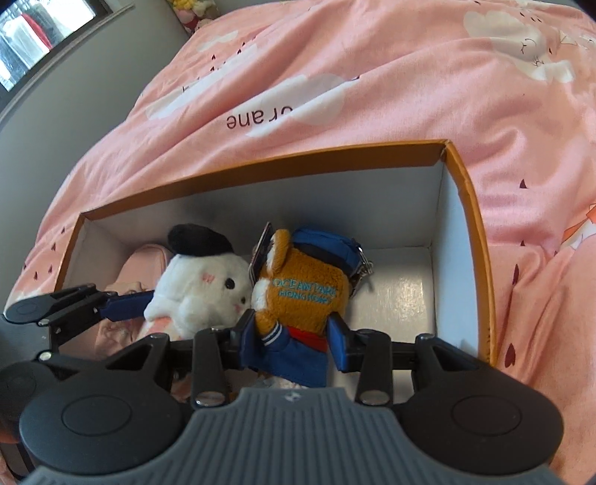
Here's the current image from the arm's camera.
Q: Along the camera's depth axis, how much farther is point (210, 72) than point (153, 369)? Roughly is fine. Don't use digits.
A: twenty-nine centimetres
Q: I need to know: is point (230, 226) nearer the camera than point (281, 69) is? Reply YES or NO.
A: YES
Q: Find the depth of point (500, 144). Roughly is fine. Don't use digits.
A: seventeen centimetres
